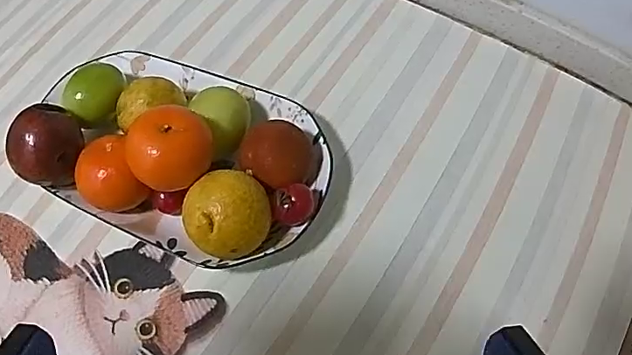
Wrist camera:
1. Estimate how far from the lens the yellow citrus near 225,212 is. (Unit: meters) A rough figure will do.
Roughly 0.35 meters from the viewpoint.
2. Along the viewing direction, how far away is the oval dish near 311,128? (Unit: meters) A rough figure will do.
Maybe 0.43 meters.
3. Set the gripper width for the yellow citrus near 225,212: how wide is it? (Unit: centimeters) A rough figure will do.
Close to 6 centimeters.
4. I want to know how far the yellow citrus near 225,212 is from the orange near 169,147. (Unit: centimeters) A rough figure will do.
6 centimeters or so.
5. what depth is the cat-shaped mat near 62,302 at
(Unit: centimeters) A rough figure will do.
Its depth is about 41 centimeters.
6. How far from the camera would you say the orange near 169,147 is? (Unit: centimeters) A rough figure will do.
It's roughly 36 centimeters from the lens.
